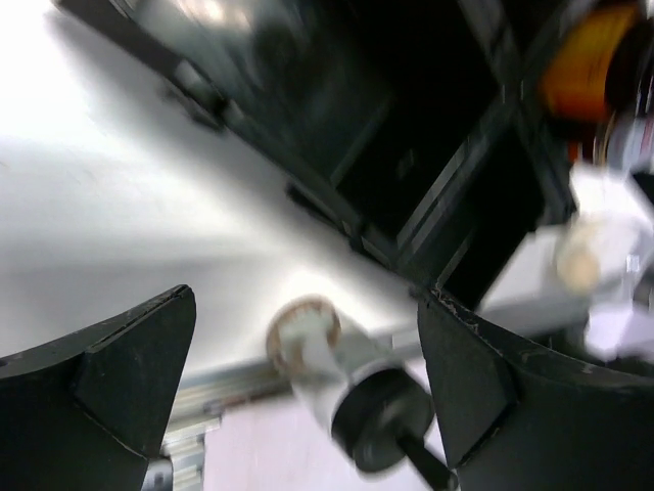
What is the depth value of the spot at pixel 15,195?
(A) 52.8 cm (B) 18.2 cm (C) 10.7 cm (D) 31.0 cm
(B)
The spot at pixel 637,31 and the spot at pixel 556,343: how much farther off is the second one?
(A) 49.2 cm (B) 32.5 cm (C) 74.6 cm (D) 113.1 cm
(B)
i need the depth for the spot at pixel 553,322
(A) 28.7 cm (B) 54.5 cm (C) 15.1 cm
(B)
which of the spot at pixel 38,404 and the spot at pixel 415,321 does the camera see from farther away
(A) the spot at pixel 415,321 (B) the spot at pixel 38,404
(A)
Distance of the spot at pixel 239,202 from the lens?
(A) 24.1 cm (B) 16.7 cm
(A)
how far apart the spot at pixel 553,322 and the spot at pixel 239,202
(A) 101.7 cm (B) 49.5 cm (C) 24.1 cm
(B)
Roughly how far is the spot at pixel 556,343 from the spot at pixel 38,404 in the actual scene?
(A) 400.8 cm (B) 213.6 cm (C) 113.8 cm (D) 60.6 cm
(D)
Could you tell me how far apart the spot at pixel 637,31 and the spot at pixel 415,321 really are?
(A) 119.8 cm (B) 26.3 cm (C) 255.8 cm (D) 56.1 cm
(B)
